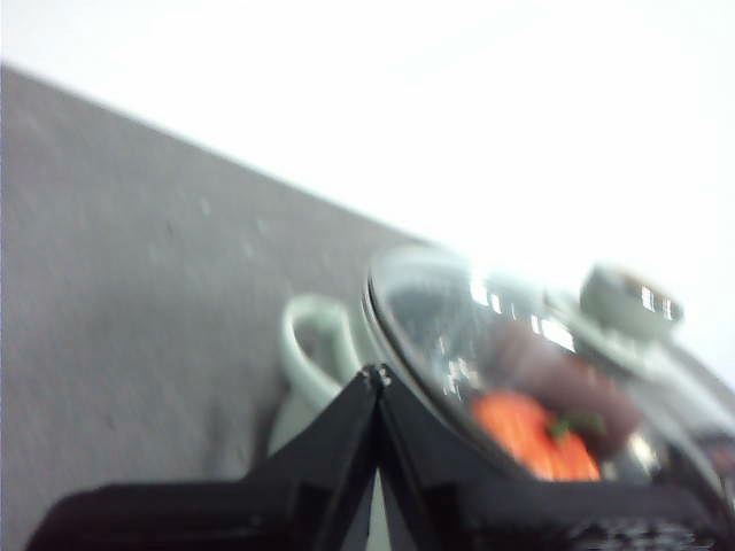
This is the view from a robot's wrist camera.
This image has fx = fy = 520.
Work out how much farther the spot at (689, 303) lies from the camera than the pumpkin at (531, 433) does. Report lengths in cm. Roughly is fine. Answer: around 81 cm
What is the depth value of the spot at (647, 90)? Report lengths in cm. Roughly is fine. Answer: around 83 cm
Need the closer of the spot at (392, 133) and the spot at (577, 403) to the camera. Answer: the spot at (577, 403)
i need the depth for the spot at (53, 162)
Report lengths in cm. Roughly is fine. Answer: around 52 cm
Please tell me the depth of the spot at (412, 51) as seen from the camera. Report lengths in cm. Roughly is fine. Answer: around 72 cm
